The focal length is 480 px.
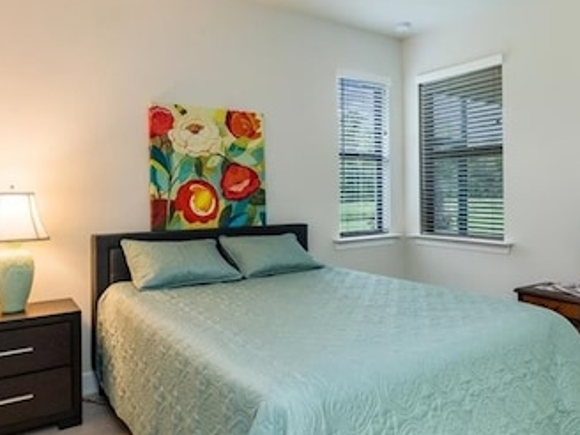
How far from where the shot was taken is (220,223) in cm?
339

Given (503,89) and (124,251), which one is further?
(503,89)

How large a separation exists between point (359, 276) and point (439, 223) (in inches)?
61.8

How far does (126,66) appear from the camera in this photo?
3.07m

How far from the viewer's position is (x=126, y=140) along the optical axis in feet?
10.1

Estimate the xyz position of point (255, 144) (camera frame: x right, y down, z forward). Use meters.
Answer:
(-0.24, -0.55, 3.53)

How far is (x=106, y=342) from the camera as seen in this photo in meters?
2.70

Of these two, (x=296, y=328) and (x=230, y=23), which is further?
(x=230, y=23)

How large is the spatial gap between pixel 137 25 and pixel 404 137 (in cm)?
247

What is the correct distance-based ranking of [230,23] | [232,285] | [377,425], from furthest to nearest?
[230,23] → [232,285] → [377,425]

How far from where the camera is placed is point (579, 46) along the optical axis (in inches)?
118

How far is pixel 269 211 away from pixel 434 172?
160 centimetres

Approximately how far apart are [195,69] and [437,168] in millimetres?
2231

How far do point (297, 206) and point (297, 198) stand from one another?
56 mm

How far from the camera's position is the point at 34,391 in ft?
8.03

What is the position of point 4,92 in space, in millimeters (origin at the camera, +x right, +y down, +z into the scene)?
(-1578, -700, 2731)

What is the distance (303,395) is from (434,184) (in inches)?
129

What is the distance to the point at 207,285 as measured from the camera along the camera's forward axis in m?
2.80

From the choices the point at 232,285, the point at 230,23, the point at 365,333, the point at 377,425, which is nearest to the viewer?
the point at 377,425

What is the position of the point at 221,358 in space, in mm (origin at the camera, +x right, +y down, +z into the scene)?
(-217, 456, 1598)

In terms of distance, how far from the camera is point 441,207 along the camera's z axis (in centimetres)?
417

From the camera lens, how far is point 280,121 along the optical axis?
3.68 m
